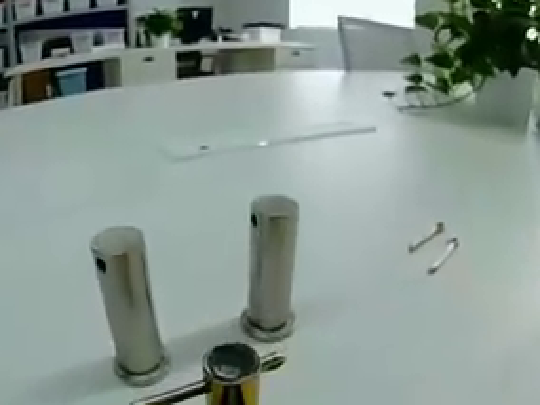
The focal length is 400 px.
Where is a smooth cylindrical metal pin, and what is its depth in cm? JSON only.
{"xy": [118, 250], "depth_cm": 13.4}
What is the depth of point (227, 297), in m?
0.213
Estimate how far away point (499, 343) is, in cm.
16.9
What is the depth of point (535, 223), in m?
0.281
